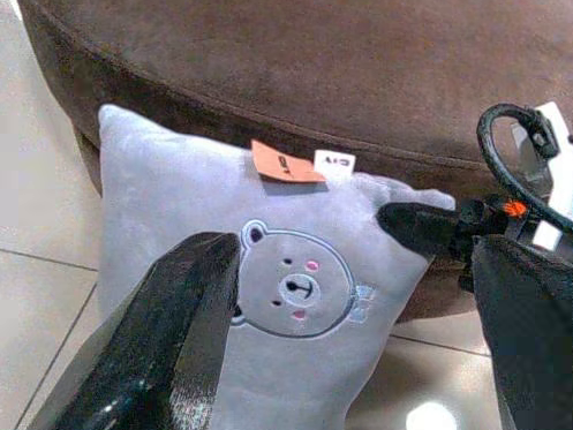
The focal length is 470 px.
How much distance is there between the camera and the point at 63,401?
60 mm

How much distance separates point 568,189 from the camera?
0.240 m

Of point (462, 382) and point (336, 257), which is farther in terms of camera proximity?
point (462, 382)

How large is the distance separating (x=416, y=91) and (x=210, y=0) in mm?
179

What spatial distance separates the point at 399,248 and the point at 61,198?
23.36 inches

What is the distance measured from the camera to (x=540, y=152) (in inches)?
9.52

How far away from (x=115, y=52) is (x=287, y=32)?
0.459ft

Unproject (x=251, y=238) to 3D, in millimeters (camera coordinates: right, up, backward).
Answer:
(-22, -15, -319)

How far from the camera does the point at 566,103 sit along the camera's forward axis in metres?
0.365

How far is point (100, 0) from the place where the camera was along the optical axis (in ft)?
1.274

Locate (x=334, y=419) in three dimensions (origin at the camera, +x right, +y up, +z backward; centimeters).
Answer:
(3.9, -16.3, -37.6)

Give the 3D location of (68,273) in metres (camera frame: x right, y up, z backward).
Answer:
(-0.292, -0.079, -0.655)

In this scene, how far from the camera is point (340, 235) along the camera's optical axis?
0.314 metres

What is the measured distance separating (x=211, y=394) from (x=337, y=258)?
0.761ft

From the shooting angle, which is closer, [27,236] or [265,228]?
[265,228]

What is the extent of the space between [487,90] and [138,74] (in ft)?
0.910

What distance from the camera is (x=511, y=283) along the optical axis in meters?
0.084

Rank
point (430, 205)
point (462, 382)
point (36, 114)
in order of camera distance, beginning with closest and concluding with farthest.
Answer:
point (430, 205) → point (462, 382) → point (36, 114)

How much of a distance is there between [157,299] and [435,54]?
0.351 metres

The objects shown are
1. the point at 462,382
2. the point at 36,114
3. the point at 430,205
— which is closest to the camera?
the point at 430,205

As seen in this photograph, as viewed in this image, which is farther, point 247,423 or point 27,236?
point 27,236

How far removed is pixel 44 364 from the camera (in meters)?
0.577

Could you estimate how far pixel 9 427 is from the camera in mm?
534
